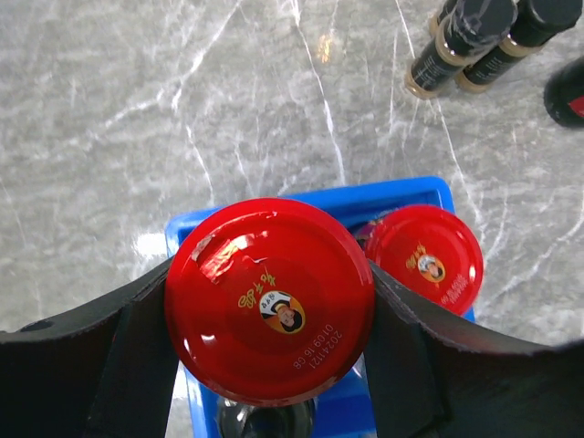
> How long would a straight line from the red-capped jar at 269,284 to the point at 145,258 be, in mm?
247mm
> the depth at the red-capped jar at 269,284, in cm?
10.8cm
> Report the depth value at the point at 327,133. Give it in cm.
33.6cm
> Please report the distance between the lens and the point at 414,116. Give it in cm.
34.1cm
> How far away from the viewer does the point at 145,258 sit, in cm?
32.1cm
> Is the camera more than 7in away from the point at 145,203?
yep
